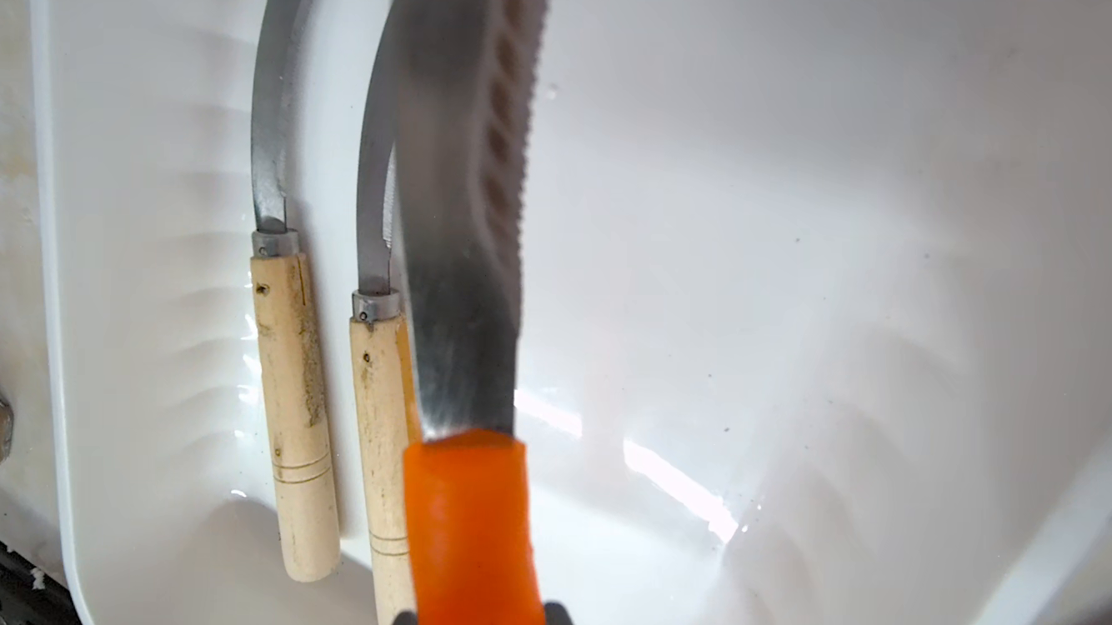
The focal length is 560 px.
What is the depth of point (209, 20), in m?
0.191
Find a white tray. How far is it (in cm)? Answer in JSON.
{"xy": [917, 197], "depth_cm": 13.8}
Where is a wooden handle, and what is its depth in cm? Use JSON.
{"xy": [283, 312], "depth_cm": 21.1}
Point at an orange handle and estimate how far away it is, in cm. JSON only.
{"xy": [478, 600], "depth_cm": 7.7}
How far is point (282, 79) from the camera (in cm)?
19.6
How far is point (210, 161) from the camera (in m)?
0.210
